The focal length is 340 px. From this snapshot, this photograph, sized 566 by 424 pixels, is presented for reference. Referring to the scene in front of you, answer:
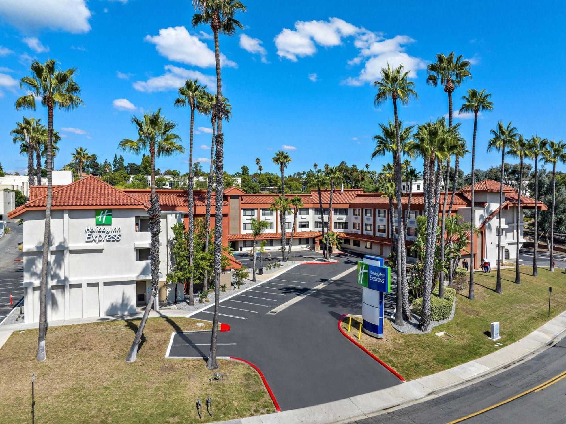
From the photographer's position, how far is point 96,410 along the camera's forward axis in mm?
16062

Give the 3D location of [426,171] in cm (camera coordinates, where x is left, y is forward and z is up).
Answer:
(-1230, 2870, 348)

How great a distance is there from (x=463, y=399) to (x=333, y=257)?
40729 mm

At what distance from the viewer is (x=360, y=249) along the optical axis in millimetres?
65000

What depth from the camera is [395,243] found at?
132ft

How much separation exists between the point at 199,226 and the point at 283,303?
12.1 m

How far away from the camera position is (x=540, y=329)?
30297 mm

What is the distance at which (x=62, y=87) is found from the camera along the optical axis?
71.5 ft

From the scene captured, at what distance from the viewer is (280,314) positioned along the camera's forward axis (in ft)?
101

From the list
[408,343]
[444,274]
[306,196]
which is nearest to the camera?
[408,343]

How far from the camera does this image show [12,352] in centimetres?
2156

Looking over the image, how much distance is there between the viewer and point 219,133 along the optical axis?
20.2 m

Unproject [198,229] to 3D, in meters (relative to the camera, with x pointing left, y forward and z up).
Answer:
(9.09, 36.12, -1.86)

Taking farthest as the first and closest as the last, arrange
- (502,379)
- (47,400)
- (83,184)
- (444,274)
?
(444,274) → (83,184) → (502,379) → (47,400)

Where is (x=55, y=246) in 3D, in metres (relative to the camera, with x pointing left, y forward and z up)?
(18.66, 27.56, -2.83)

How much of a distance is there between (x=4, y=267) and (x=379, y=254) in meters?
60.2

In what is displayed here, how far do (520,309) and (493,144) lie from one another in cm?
1818

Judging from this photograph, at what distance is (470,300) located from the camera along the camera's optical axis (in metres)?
35.4

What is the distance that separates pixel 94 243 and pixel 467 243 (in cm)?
3942

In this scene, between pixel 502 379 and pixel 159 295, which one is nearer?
pixel 502 379

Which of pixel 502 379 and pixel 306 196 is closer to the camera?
pixel 502 379

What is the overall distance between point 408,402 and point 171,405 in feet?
41.3

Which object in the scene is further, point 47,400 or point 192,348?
point 192,348
